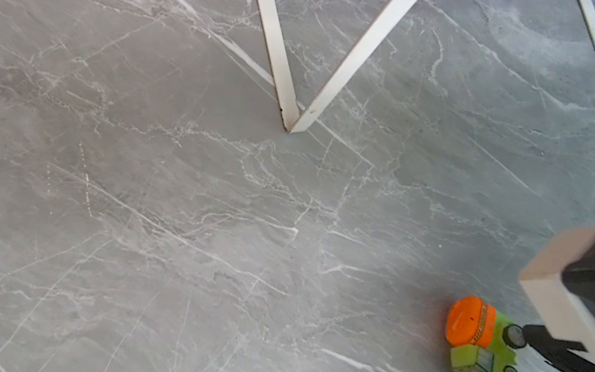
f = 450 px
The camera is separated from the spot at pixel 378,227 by 303 mm.
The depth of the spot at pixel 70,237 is 233 mm.
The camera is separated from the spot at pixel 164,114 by 268 mm.
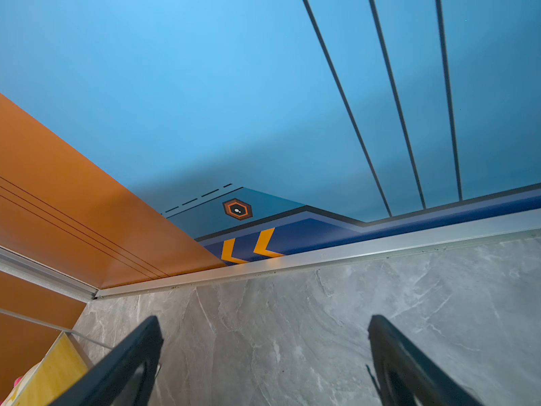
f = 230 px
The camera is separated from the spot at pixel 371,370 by 235 mm.
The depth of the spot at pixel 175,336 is 413 mm.
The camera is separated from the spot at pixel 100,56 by 202 mm.
